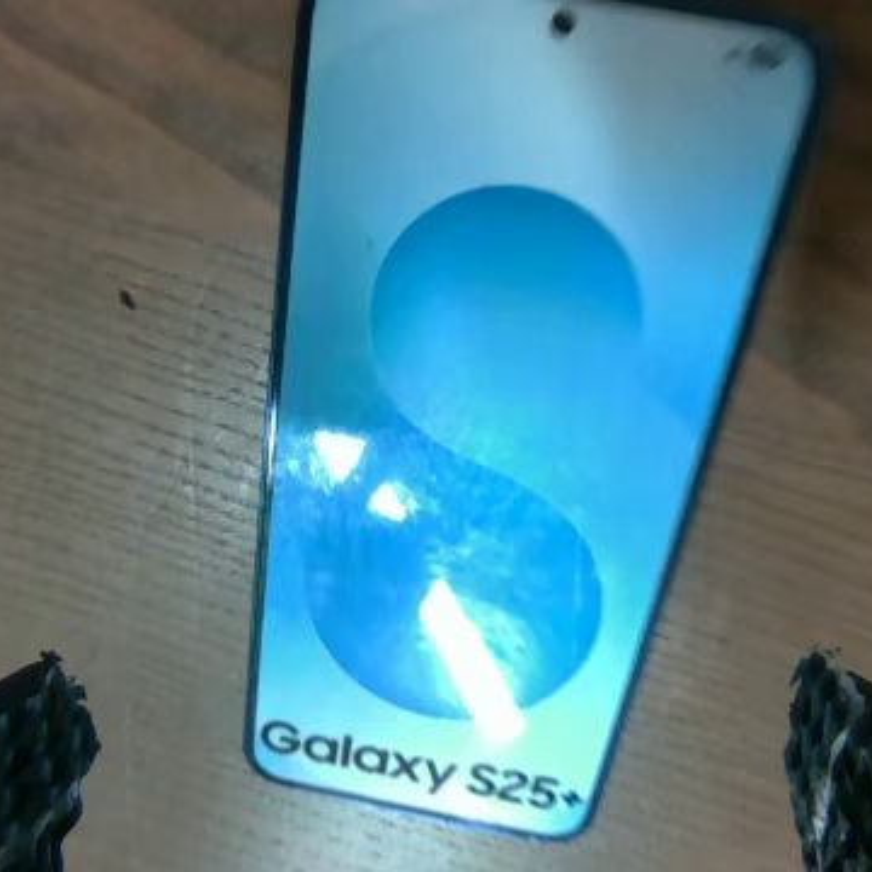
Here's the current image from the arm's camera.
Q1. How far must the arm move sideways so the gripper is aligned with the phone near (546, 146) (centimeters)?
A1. right by 1.6 cm

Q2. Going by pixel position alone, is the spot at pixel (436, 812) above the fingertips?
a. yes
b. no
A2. b.

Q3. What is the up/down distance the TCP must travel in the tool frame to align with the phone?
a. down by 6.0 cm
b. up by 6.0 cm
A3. b.

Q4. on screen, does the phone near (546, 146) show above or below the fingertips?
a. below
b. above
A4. b.

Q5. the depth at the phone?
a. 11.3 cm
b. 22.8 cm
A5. a.

